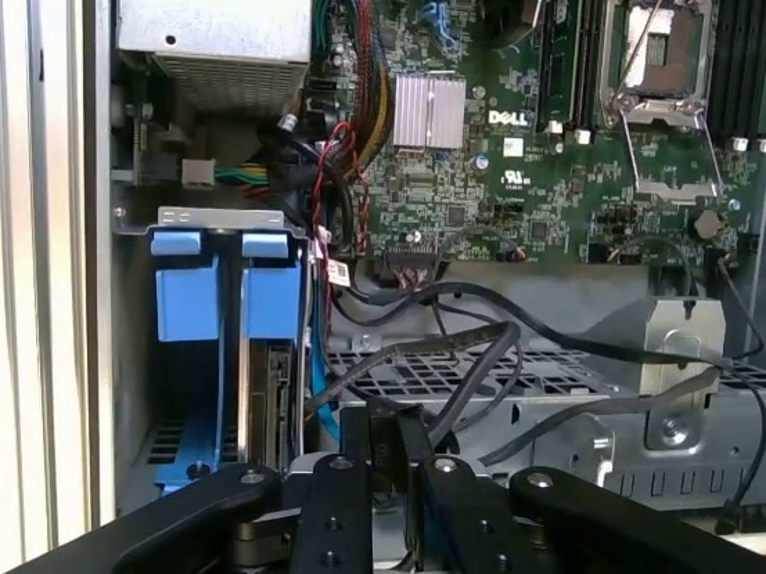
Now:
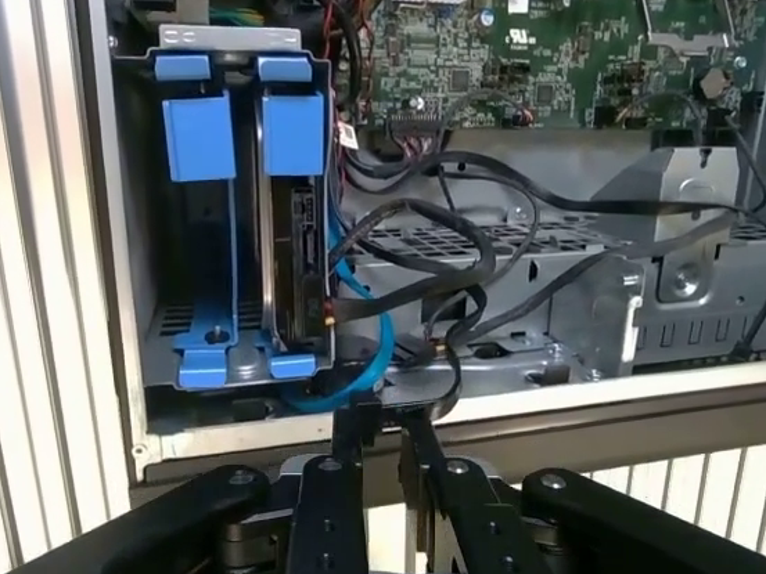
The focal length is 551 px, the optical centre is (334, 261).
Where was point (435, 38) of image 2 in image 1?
[433, 177]
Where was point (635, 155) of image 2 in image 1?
[630, 291]
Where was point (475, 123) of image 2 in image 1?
[470, 256]
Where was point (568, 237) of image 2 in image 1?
[557, 373]
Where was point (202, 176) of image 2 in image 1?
[186, 337]
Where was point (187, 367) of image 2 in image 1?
hidden
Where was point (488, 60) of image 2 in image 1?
[483, 198]
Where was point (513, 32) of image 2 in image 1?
[508, 173]
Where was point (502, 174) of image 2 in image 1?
[497, 303]
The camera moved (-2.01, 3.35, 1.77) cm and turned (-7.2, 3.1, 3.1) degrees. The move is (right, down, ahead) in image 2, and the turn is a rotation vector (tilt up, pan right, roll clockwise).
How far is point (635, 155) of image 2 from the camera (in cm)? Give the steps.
In image 1: (630, 291)
Lens distortion: small
Corrected for the turn = (630, 291) rotated by (7.2, -3.1, -3.1) degrees = (593, 207)
Shift in y = 207 − 155 = 52 px
Pixels from centre = 207 − 261 = -54 px
Depth = (focal length × move down − pixels from centre × move ahead) ÷ shift = (551 × 3.35 − (-54) × 1.77) ÷ 52 = (1845.85 − (-95.58)) ÷ 52 = 1941.43 ÷ 52 = 37.3 cm
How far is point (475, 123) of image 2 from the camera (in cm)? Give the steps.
In image 1: (470, 256)
Lens distortion: small
Corrected for the turn = (470, 256) rotated by (7.2, -3.1, -3.1) degrees = (438, 180)
Shift in y = 180 − 123 = 57 px
Pixels from centre = 180 − 261 = -81 px
Depth = (focal length × move down − pixels from centre × move ahead) ÷ shift = (551 × 3.35 − (-81) × 1.77) ÷ 57 = (1845.85 − (-143.37)) ÷ 57 = 1989.22 ÷ 57 = 34.9 cm
